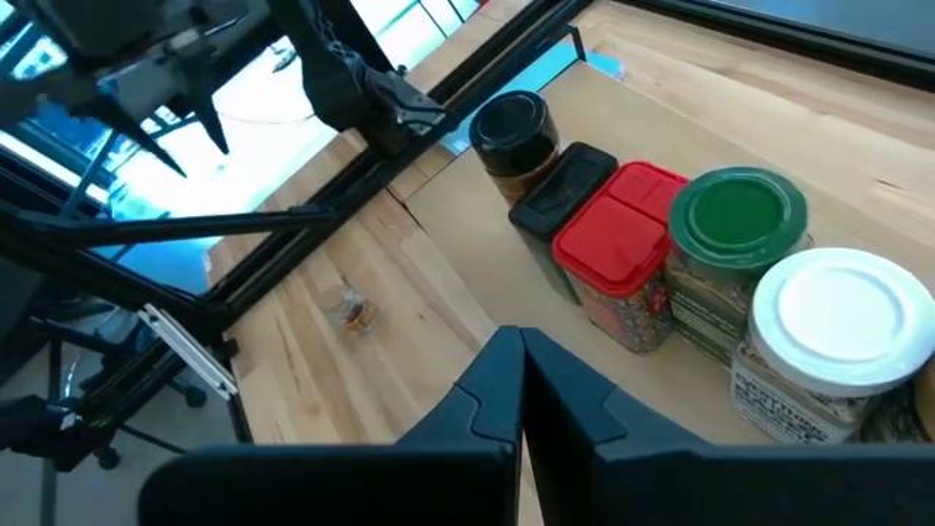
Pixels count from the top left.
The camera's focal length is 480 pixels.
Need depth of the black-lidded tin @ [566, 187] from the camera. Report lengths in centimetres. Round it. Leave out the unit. 24
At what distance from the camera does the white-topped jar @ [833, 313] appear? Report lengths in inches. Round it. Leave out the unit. 6
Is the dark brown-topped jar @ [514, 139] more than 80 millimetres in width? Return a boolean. false
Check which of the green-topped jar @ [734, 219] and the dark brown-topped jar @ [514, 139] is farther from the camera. dark brown-topped jar
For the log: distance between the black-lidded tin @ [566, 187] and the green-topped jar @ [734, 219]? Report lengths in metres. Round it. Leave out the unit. 0.09
